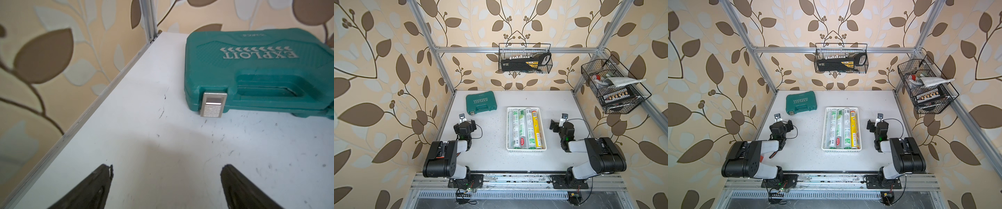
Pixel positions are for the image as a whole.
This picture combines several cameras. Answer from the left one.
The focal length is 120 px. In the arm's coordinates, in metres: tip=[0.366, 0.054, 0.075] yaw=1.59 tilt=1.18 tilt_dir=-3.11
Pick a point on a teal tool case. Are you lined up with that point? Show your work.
Teal tool case: pixel (253, 72)
Spot straight below the gripper: (169, 184)
Error right in the image ~ 0.134 m
Error up in the image ~ 0.128 m
Image right, in the arm's axes = (cos(yaw), sin(yaw)) = (cos(1.59), sin(1.59)) = (-0.019, 1.000)
Image up, in the arm's axes = (-sin(yaw), cos(yaw)) = (-1.000, -0.019)
Move = error right * image right + error up * image up = 0.134 * (-0.019, 1.000) + 0.128 * (-1.000, -0.019) = (-0.131, 0.132) m
Goal = tip + move = (0.366, 0.054) + (-0.131, 0.132) = (0.235, 0.186) m
Length of the move = sqrt((-0.131)**2 + 0.132**2) = 0.186 m
Lined up (within 0.02 m)? 0.186 >= 0.02, so no
